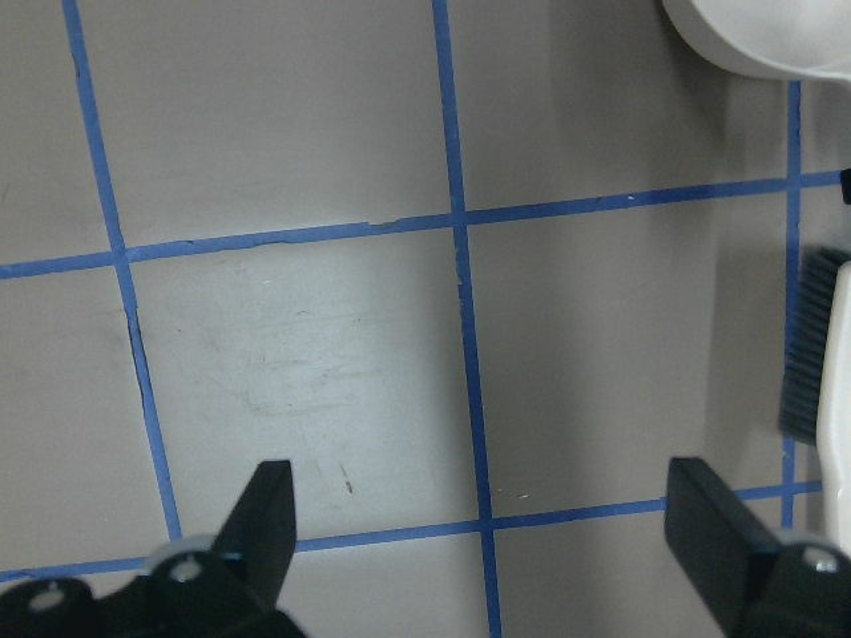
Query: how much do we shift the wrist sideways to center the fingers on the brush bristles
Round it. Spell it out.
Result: Twenty-six centimetres right.
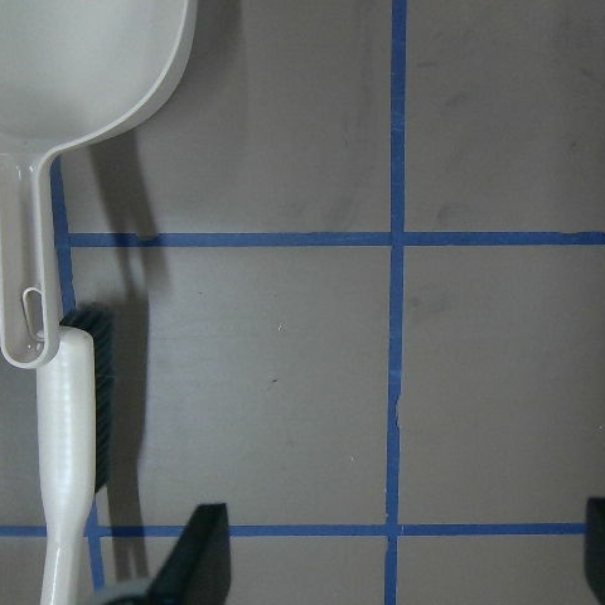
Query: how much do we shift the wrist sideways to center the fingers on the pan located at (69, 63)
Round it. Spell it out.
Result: Twenty-one centimetres left.
